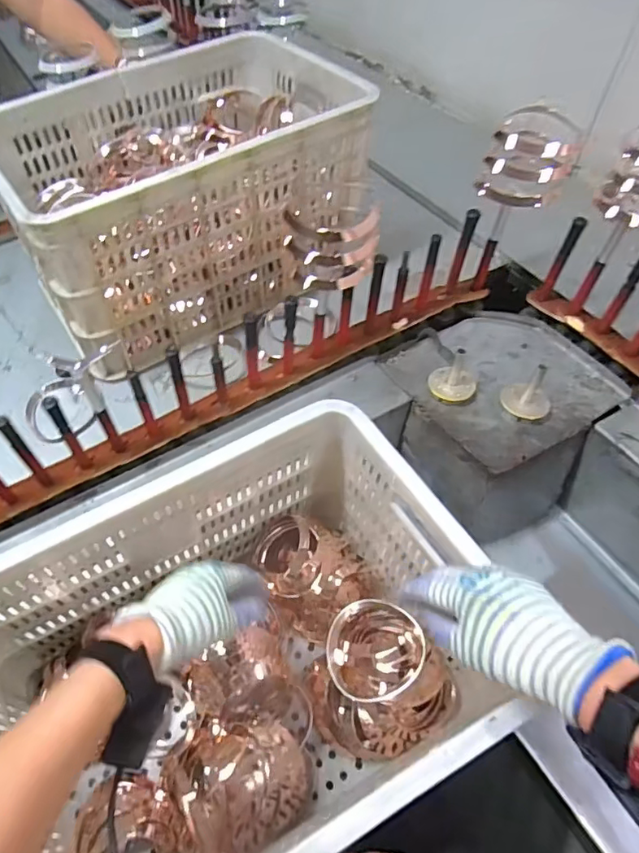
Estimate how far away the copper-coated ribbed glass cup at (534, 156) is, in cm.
71.9
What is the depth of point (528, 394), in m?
0.69
